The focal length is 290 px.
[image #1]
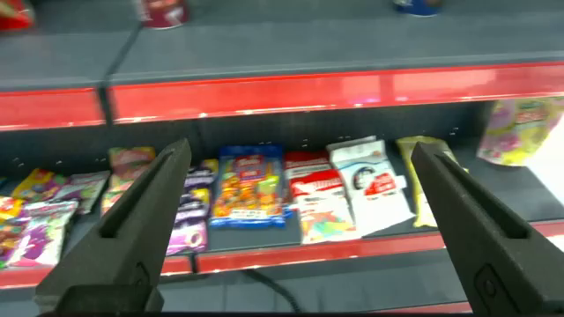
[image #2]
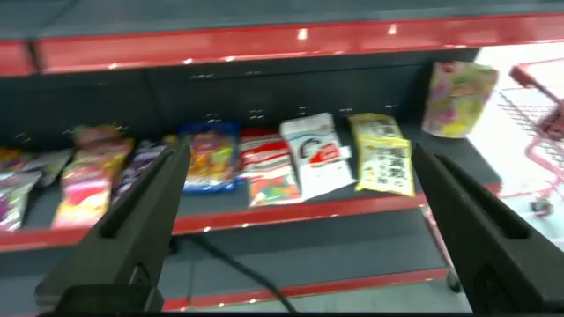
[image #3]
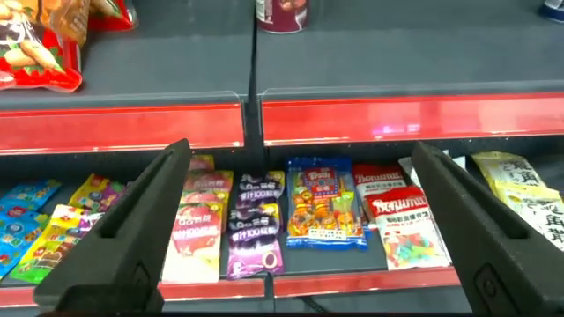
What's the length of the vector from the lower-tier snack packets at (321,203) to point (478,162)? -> 0.440 m
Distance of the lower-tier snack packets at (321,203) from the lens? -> 0.632 m
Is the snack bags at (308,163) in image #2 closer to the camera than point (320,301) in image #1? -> yes
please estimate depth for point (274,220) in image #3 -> 0.625 m
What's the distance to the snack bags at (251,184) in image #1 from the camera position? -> 0.688 m
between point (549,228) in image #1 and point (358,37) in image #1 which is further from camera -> point (549,228) in image #1
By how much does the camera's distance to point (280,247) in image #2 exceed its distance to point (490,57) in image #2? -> 0.256 m
